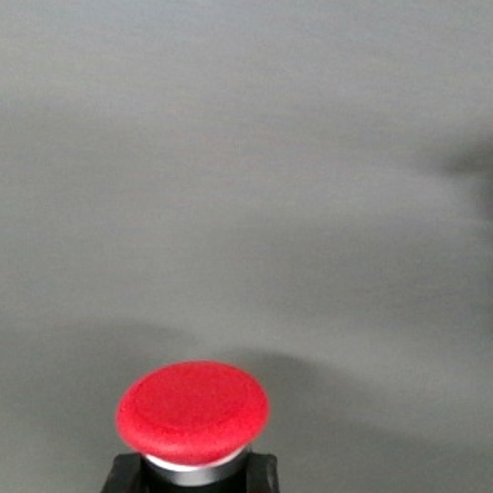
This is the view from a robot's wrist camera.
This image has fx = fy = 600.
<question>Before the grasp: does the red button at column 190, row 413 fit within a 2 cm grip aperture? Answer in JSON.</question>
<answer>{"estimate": false}</answer>
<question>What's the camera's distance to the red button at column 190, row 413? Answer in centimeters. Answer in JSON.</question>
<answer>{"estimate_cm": 14.5}</answer>
